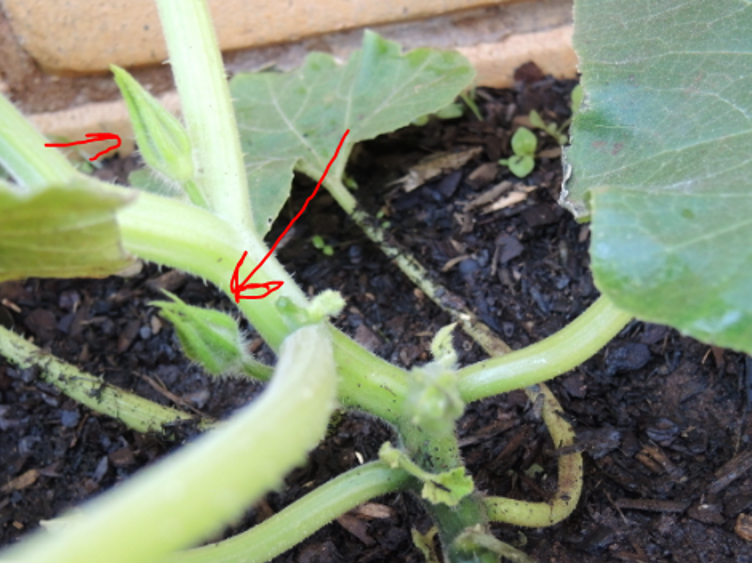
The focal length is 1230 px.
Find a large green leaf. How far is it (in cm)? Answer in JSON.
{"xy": [332, 111], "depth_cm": 53.6}
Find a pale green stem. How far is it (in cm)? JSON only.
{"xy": [511, 371], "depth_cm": 37.5}
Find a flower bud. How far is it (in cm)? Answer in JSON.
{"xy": [156, 131], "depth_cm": 38.4}
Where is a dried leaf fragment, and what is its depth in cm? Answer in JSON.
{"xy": [436, 168], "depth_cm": 54.3}
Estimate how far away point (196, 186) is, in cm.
39.5
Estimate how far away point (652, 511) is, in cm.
43.0
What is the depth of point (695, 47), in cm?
41.3
